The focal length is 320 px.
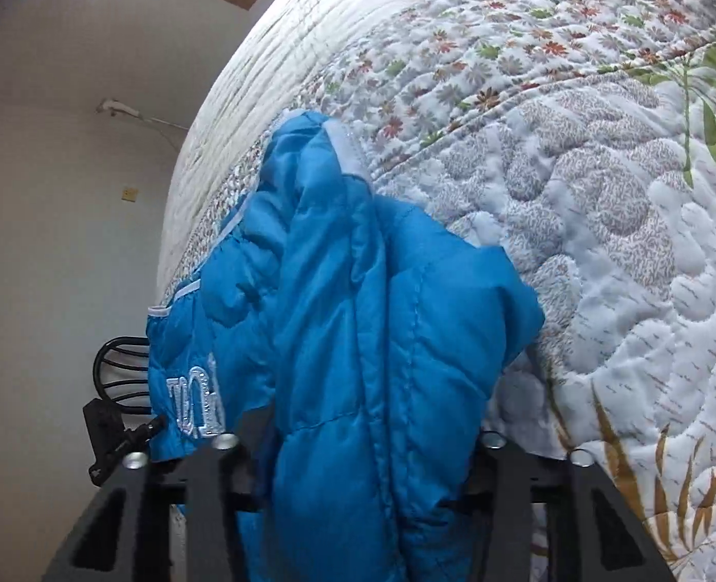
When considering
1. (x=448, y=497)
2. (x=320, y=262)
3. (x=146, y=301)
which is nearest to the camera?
(x=448, y=497)

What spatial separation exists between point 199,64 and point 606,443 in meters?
1.788

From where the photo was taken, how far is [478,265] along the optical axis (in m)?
0.076

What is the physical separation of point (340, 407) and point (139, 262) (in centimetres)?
154.8

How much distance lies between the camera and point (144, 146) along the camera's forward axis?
1.342 metres

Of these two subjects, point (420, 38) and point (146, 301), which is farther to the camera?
point (146, 301)

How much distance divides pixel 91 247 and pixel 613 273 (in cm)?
164.7

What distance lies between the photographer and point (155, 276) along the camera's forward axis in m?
1.272

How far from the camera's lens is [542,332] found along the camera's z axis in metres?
0.092

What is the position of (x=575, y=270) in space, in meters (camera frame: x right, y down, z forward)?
(0.071, -0.007, 0.085)

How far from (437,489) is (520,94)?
0.148 meters

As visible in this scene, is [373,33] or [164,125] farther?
[164,125]

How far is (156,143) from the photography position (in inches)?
55.20

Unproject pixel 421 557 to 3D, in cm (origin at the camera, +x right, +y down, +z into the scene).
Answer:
(1.9, 7.9, 6.8)

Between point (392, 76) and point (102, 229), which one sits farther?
point (102, 229)

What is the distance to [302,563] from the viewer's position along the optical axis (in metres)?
0.072

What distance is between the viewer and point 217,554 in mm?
38

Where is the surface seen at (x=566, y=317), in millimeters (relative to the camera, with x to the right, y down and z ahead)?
(68, 8, 86)

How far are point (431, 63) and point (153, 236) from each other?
158.1 cm

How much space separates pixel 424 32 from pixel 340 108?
7.8 centimetres

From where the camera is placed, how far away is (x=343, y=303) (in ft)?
0.282

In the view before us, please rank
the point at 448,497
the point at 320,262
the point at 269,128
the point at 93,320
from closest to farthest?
the point at 448,497
the point at 320,262
the point at 269,128
the point at 93,320

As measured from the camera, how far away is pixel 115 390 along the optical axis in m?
0.973
